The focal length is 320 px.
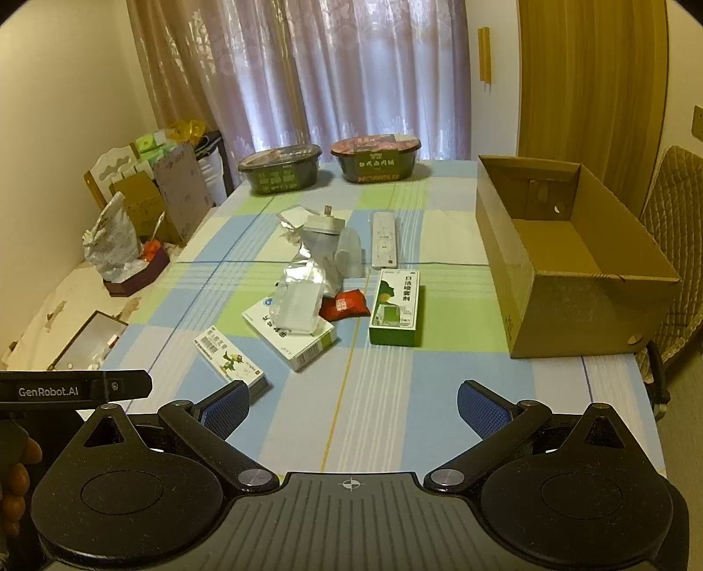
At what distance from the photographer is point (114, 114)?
1.303 meters

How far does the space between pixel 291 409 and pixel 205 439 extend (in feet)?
0.988

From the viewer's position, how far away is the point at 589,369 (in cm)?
32.3

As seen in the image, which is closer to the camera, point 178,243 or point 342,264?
point 342,264

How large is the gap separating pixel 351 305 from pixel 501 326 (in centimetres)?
20.5

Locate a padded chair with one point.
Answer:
[676,245]

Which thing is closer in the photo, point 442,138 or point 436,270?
point 436,270

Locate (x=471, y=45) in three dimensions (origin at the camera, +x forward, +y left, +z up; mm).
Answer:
(864, -457, 937)

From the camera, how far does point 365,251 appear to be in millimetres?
552

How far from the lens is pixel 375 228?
1.888ft

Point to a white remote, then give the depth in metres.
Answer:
(384,241), 0.551 metres

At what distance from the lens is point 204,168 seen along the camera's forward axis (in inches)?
56.38

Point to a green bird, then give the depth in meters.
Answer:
[230, 361], 0.383 meters

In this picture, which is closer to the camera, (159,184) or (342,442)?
(342,442)

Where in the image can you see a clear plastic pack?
[298,302]

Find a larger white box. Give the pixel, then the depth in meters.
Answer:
(294, 338), 0.403 meters

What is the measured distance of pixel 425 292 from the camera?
1.516 feet

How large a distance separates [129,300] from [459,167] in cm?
113.0

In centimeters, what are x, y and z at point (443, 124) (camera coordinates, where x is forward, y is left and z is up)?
(120.9, -41.0, 75.6)

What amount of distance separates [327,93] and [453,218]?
101.5 cm

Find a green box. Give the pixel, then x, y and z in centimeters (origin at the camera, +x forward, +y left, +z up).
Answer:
(394,306), at (41.5, -6.0, -0.6)

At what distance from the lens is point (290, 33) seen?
1.029 m

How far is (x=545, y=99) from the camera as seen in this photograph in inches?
22.98
